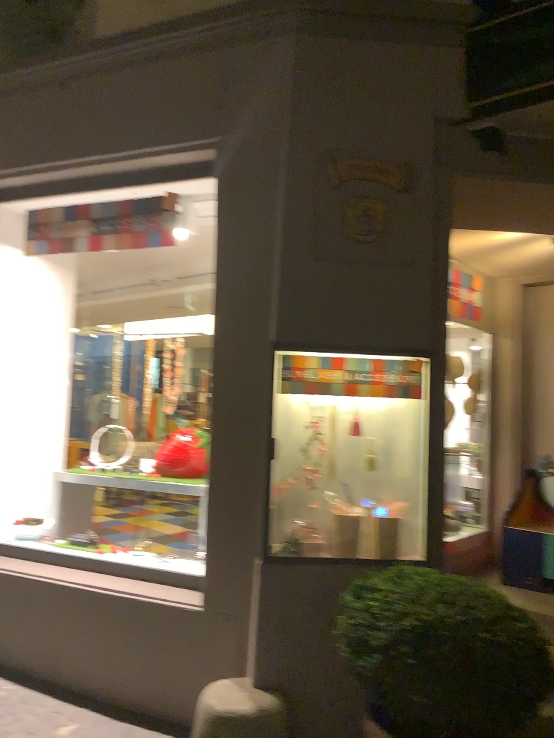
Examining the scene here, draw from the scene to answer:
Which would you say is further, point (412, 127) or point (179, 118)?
point (179, 118)

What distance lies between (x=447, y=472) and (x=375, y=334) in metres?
0.87

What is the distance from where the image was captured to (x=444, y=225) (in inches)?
117

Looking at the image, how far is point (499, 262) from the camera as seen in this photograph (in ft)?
15.1

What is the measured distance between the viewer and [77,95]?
11.5 feet

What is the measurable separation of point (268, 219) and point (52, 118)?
5.25ft

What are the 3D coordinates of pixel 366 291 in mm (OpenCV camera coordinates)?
(417, -322, 2828)

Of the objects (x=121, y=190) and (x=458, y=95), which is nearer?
(x=458, y=95)

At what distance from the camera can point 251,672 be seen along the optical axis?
8.69 ft

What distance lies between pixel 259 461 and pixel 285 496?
20 centimetres

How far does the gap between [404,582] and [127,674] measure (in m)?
1.64

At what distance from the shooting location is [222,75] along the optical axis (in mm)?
3119

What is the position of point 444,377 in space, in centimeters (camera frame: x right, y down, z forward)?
(82, 8, 299)

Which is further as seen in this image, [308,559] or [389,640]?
[308,559]

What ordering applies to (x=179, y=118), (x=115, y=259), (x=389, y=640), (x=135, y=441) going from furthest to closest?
(x=135, y=441) → (x=115, y=259) → (x=179, y=118) → (x=389, y=640)

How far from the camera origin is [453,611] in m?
2.16

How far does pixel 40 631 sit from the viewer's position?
3377 mm

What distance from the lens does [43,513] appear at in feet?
13.7

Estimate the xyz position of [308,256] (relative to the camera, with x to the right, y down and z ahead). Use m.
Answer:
(0.15, -0.48, 2.83)

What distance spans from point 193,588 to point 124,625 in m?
0.44

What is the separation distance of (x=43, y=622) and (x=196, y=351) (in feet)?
5.85

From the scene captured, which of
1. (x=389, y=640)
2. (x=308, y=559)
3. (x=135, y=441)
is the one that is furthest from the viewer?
(x=135, y=441)

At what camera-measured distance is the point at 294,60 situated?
2961mm
